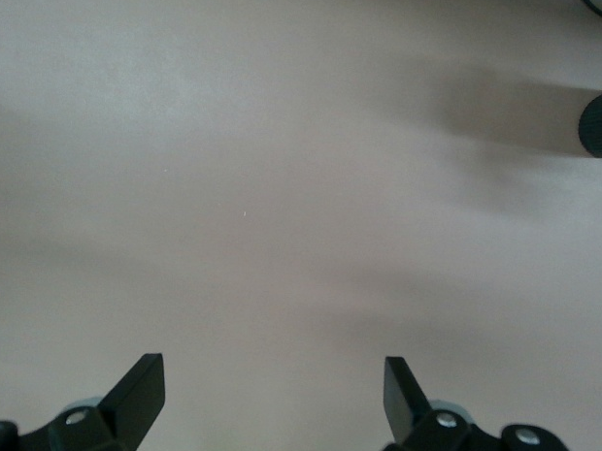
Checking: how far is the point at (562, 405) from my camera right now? 619 millimeters
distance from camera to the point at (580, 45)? 531 millimeters
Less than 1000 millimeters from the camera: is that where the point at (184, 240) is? Yes
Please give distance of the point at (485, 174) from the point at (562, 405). 417 millimeters
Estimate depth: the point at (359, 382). 610 millimeters
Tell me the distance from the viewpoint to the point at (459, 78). 538 millimeters
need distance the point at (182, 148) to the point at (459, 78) 414 millimeters
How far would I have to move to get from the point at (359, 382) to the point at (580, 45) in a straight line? 601 millimeters
